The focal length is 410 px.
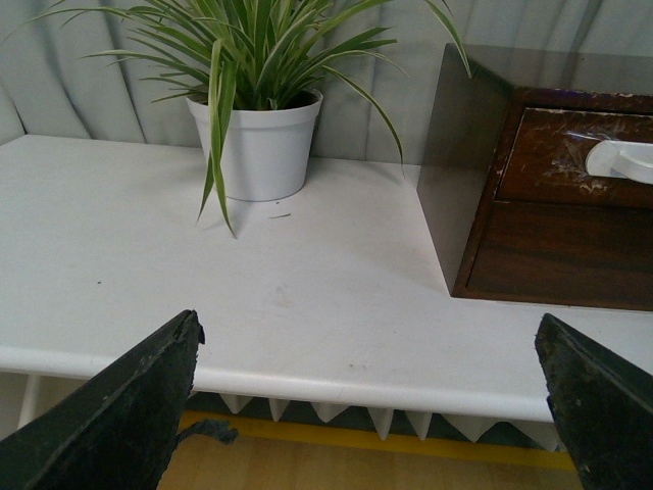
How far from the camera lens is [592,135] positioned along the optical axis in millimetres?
320

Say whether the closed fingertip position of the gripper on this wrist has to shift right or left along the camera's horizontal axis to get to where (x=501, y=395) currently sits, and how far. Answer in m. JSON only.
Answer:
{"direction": "right", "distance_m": 0.129}

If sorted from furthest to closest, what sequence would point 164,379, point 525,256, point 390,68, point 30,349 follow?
point 390,68, point 525,256, point 30,349, point 164,379

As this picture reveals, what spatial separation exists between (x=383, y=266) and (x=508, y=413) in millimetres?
193

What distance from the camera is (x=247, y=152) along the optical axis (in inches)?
19.94

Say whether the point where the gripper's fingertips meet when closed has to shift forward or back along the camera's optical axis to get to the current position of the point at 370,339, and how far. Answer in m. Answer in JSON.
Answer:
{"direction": "forward", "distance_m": 0.260}

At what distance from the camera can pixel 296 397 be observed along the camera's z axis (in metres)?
0.32

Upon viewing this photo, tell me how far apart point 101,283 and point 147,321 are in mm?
82

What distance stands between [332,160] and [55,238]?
1.390 ft

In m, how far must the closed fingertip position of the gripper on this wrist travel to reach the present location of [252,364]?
0.25

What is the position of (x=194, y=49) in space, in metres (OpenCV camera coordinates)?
(-0.156, -0.238, 0.477)

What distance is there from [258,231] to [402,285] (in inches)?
7.43

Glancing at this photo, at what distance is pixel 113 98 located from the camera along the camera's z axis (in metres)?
0.67

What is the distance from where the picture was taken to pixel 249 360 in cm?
33.4

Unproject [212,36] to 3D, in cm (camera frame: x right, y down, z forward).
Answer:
(-13.0, -24.7, 46.5)

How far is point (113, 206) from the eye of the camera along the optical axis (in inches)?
21.02

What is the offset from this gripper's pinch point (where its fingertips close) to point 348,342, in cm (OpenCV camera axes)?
(0.9, 6.2, 25.6)

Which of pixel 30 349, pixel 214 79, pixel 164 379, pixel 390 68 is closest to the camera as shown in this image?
pixel 164 379

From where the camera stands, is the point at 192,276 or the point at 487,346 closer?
the point at 487,346

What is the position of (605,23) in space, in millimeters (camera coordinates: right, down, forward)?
(372, -302, 537)

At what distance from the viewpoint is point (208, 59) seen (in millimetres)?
481

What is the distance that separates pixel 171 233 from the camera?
48.9cm

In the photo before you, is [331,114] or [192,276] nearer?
[192,276]

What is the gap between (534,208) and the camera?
354mm

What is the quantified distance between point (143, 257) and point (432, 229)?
0.34 metres

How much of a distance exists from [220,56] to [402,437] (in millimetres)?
1020

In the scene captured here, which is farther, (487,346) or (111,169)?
(111,169)
